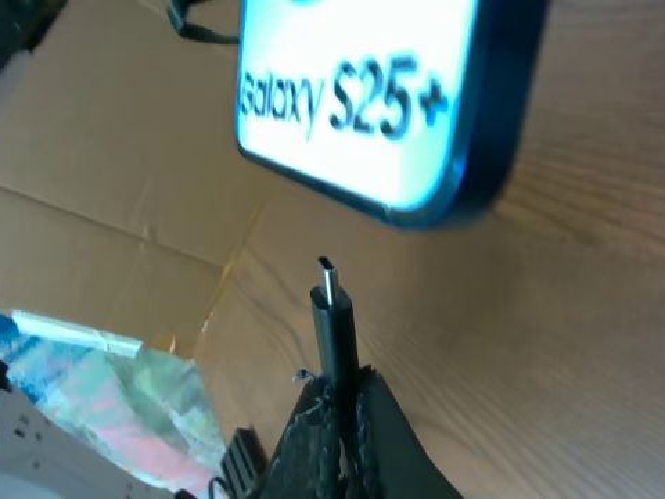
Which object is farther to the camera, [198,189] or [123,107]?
[198,189]

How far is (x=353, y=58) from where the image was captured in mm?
66

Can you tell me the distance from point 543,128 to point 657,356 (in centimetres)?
22.6

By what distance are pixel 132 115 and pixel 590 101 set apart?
28.04 inches

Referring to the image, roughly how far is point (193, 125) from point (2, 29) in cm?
69.5

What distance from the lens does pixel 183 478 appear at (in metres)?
1.062

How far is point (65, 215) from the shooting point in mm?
792

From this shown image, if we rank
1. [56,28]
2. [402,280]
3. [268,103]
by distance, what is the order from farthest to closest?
[56,28]
[402,280]
[268,103]

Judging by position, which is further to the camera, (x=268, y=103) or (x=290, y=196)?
(x=290, y=196)

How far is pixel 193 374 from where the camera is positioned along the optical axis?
996 mm

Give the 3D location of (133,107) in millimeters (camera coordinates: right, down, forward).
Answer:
(-349, -250, 785)

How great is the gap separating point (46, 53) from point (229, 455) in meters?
0.687

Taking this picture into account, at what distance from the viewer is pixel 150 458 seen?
1.019 meters

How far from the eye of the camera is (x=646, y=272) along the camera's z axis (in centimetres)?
30.0

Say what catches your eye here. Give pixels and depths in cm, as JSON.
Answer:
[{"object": "limp charger", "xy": [333, 312], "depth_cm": 8.7}]

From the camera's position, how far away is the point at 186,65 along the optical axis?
795 mm

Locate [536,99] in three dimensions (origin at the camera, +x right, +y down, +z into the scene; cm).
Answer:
(19.9, -14.7, 43.5)

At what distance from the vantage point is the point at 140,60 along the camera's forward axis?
76.4 cm
